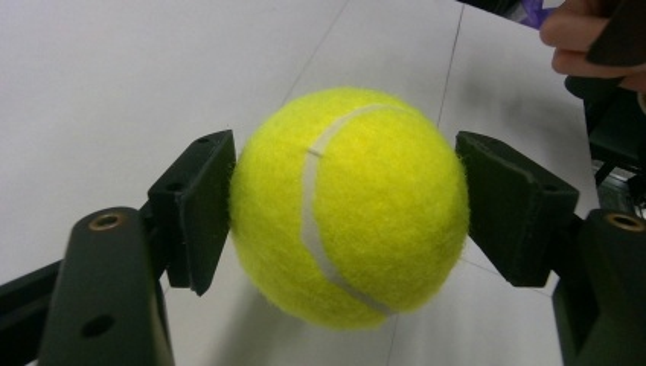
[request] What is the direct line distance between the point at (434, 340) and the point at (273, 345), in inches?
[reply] 3 inches
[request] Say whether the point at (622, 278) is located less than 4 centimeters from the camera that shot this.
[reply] No
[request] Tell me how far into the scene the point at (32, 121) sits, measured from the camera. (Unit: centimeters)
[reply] 16 centimeters
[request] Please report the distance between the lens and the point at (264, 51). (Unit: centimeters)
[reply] 22 centimeters
